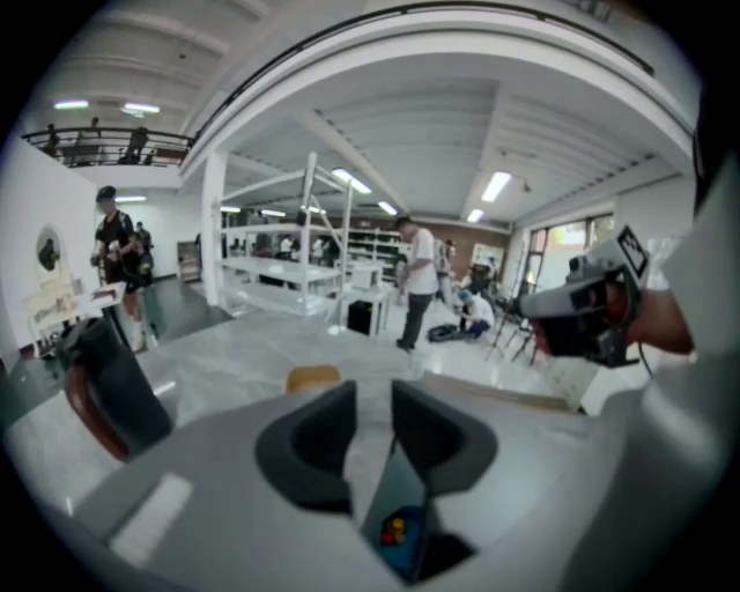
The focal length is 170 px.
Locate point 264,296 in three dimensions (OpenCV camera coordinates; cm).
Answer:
(-133.6, -0.2, 197.0)

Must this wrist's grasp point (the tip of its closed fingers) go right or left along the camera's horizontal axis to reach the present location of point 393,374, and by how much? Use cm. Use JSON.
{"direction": "right", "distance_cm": 4.9}

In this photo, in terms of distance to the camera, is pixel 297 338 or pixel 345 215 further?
pixel 345 215

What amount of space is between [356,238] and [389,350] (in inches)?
243.85

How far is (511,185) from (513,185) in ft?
0.153

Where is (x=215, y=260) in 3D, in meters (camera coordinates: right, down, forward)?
(-2.284, -0.529, 2.023)

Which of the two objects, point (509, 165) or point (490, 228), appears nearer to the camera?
point (509, 165)

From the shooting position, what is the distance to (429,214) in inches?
219.13

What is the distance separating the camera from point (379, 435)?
257 mm

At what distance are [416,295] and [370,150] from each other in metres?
2.414

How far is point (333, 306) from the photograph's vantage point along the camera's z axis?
1.793 m

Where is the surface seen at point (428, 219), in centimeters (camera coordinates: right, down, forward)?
(196.6, -268.2, 554.4)

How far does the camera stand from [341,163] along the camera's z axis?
9.191 ft

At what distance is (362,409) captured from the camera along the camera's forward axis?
1.007 ft

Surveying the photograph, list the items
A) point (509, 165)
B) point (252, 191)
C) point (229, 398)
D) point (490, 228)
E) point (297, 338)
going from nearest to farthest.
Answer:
point (229, 398), point (297, 338), point (252, 191), point (509, 165), point (490, 228)

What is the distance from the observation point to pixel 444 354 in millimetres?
2243

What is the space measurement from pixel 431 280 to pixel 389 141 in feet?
6.844

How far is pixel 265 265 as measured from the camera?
182.4 cm

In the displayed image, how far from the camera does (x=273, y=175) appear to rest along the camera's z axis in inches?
114.82

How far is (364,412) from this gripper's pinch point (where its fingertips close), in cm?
25.9

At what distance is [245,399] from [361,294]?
176.1 centimetres

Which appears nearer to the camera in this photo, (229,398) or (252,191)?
(229,398)

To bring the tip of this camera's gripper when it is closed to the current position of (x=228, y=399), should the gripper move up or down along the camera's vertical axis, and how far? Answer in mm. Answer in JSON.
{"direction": "down", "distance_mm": 157}

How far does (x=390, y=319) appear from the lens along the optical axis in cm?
326.9

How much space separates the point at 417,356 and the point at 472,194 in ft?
10.802

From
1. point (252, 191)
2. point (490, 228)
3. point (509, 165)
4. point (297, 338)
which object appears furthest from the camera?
point (490, 228)

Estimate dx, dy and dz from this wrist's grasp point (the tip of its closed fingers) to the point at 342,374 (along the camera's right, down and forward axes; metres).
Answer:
(-0.077, 0.135, 0.289)
